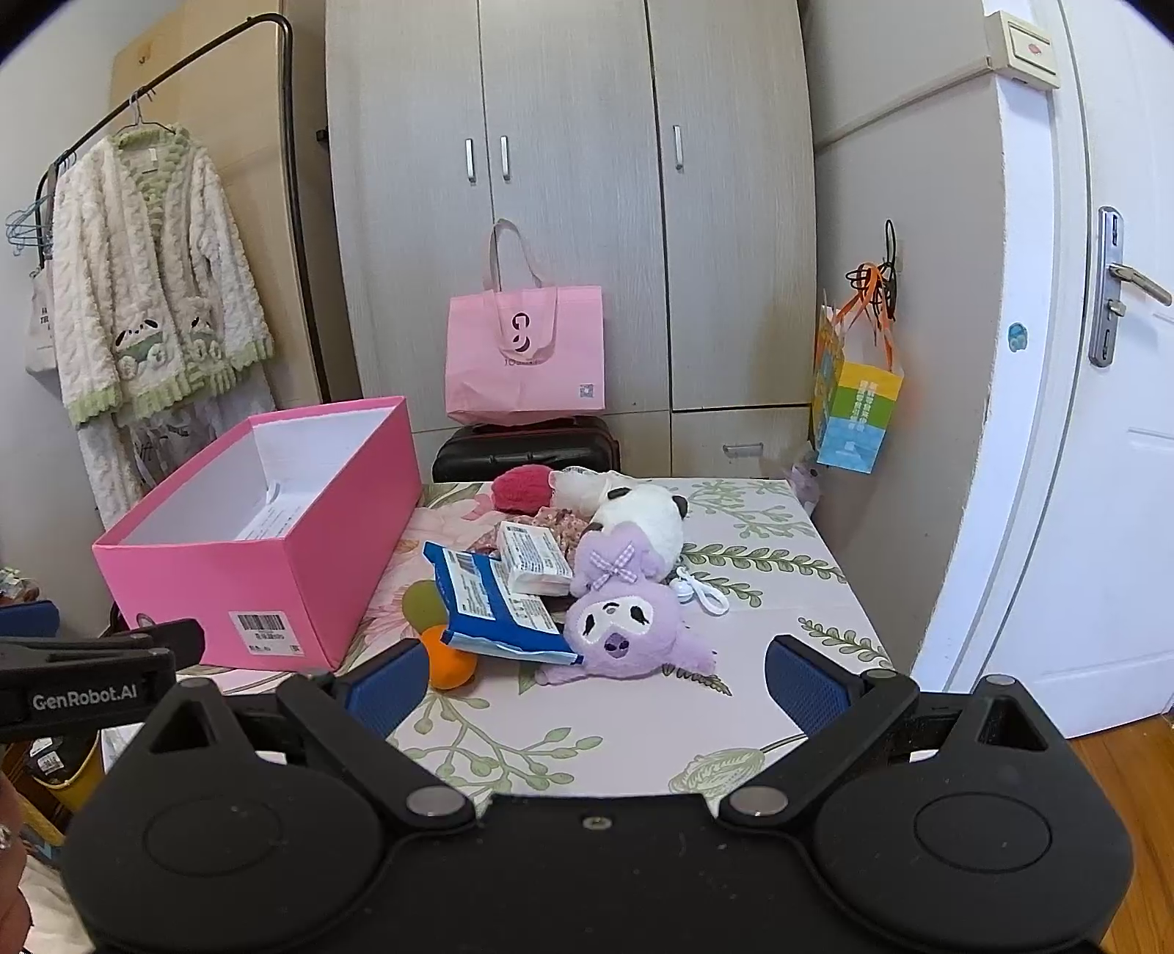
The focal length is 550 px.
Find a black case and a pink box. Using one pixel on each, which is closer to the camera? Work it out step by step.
Black case: at (478, 452), depth ~ 104.6 cm
Pink box: at (283, 505), depth ~ 56.2 cm
Depths: 56.2 < 104.6
Closer to the camera: pink box
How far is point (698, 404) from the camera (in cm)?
122.8
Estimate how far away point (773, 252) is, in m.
1.057
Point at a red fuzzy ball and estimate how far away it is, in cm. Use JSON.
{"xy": [523, 488], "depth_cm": 51.6}
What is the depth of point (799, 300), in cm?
111.1
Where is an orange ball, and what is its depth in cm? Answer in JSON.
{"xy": [450, 667], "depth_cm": 30.7}
